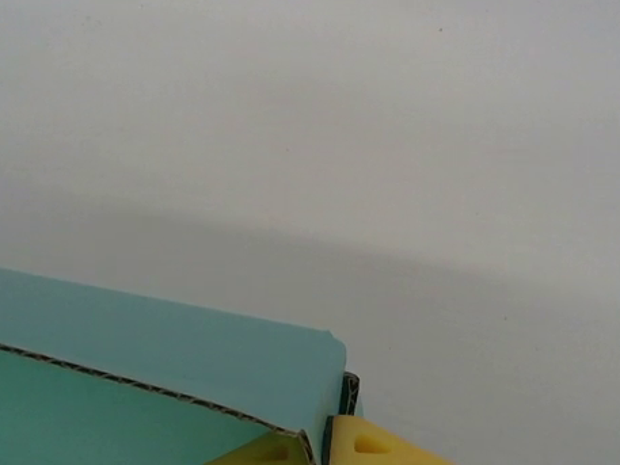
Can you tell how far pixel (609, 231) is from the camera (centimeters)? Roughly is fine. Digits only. 21
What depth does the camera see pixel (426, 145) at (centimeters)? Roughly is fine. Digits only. 25
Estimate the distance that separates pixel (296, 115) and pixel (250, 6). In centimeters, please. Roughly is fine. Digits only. 9
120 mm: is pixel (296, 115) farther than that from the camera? yes
